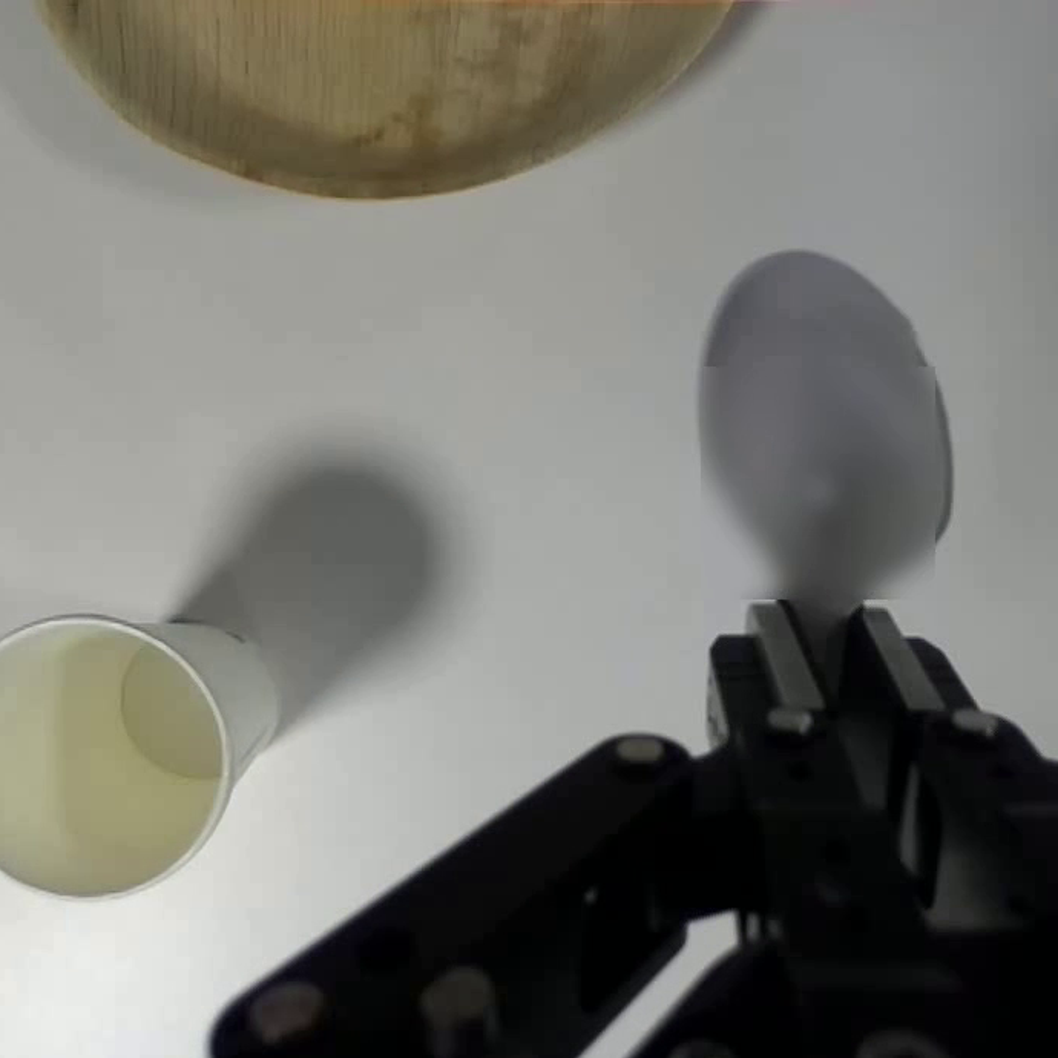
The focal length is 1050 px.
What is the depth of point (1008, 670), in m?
0.381
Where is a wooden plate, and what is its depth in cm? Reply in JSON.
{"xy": [385, 98], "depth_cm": 36.2}
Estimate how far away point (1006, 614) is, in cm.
38.1
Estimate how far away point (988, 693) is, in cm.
38.1
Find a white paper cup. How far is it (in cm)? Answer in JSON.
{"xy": [86, 761], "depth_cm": 33.5}
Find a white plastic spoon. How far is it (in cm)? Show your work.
Pixel: (818, 422)
Opposite edges: (717, 487), (930, 365)
Apparent span = √((930 - 717)² + (487 - 365)²) = 245 px
True span ≈ 4.0 cm
Depth = focal length · true span / apparent span = 1050 · 4.0 / 245 = 17.1 cm
